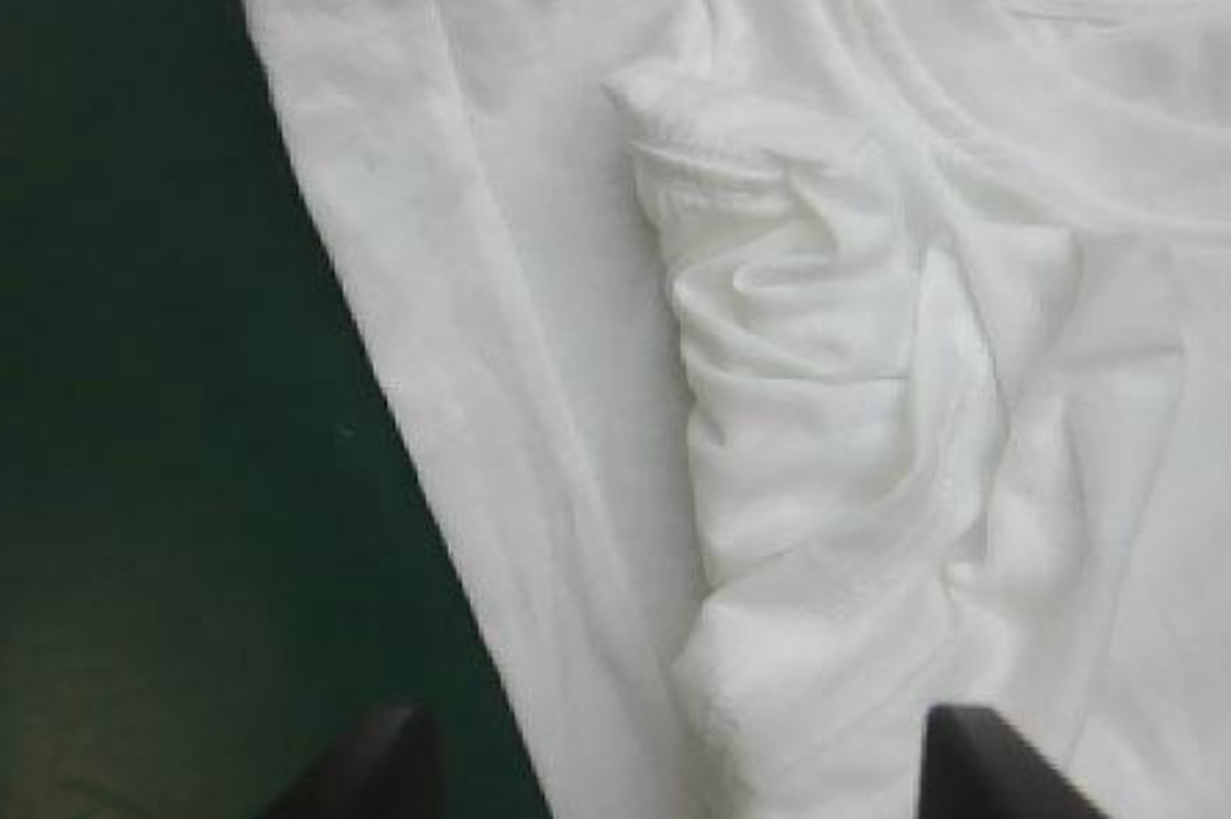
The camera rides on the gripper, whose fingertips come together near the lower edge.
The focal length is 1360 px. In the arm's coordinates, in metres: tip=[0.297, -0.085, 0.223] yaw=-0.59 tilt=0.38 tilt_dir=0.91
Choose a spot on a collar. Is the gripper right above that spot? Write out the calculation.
Collar: pixel (1188, 125)
Going straight down, the gripper lands at: (666, 619)
Gap right in the picture ~ 0.103 m
Gap up in the picture ~ 0.093 m
Picture right, in the arm's axes = (cos(yaw), sin(yaw)) = (cos(-0.59), sin(-0.59)) = (0.831, -0.556)
Picture up, in the arm's axes = (-sin(yaw), cos(yaw)) = (0.556, 0.831)
Move = gap right * picture right + gap up * picture up = 0.103 * (0.831, -0.556) + 0.093 * (0.556, 0.831) = (0.137, 0.020) m
Goal = tip + move = (0.297, -0.085) + (0.137, 0.020) = (0.434, -0.065) m
Distance to move = sqrt(0.137**2 + 0.020**2) = 0.138 m
Lined up (within 0.02 m)? 0.138 >= 0.02, so no
